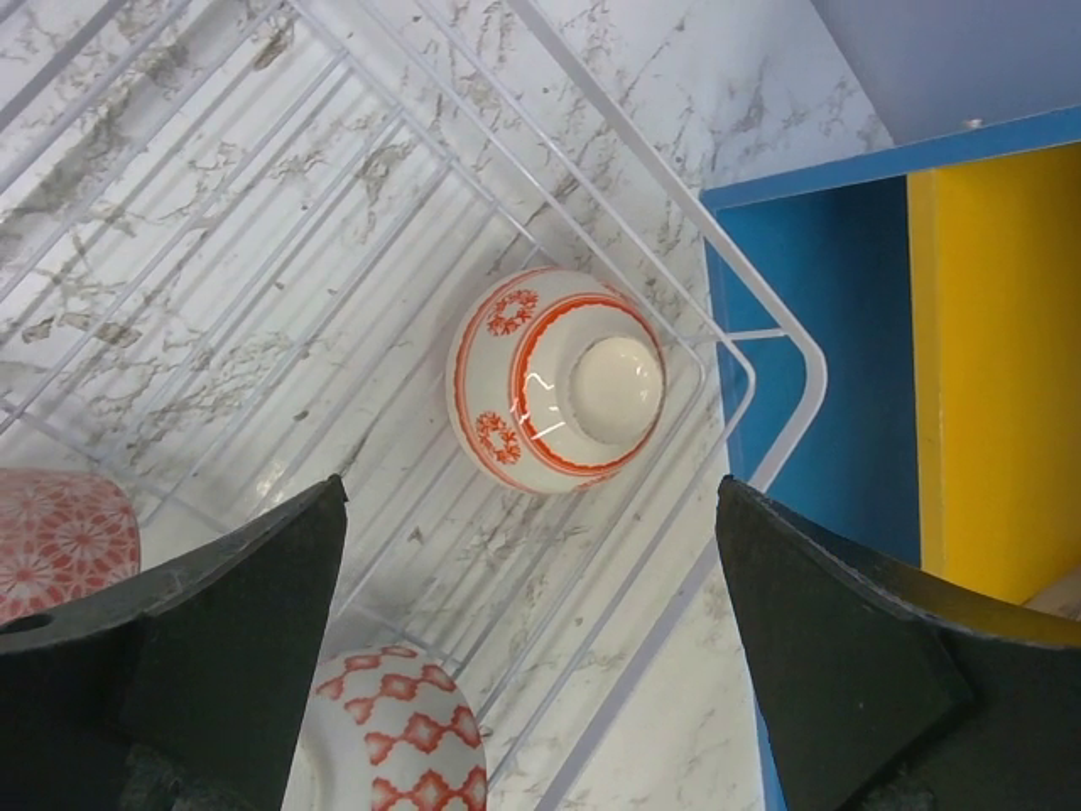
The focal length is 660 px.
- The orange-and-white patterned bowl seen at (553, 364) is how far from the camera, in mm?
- About 278 mm.
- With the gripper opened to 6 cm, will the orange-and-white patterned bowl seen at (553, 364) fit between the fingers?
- No.
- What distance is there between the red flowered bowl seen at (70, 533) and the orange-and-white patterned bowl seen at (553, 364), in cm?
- About 18 cm.
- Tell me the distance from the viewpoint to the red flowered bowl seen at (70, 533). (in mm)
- About 190 mm.
